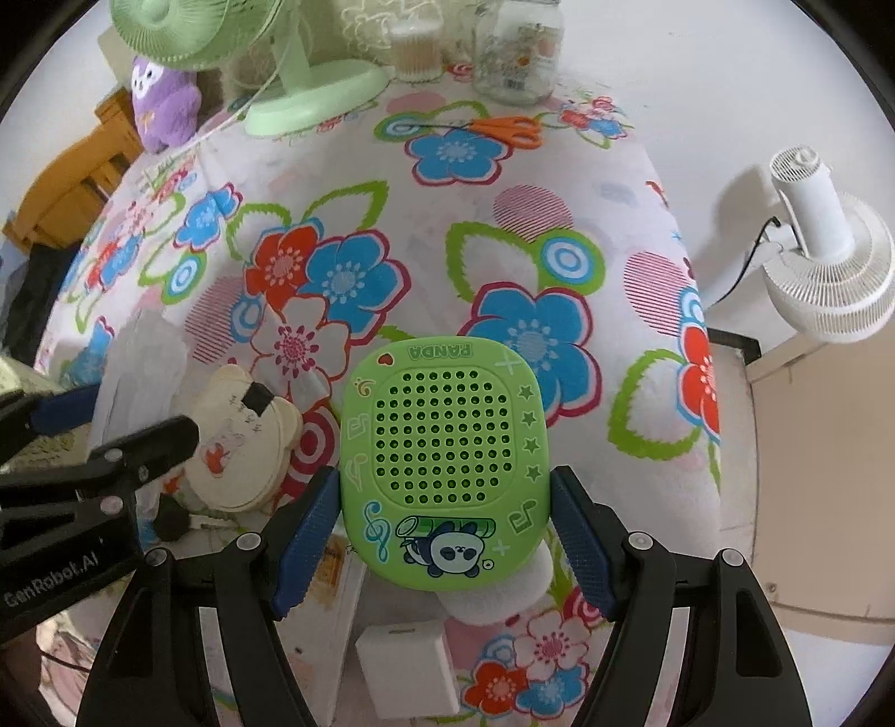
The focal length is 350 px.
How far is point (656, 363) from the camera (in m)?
0.171
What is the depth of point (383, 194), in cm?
21.3
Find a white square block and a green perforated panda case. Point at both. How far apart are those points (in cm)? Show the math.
White square block: at (405, 660), depth ~ 11.3 cm
Green perforated panda case: at (446, 460), depth ~ 11.3 cm
Difference in the image plane ~ 9.6 cm
Depth difference = 11.3 - 11.3 = 0.0 cm
Distance = sqrt(difference in the image plane**2 + depth difference**2) = sqrt(9.6**2 + 0.0**2) = 9.6 cm
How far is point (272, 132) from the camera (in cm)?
25.3
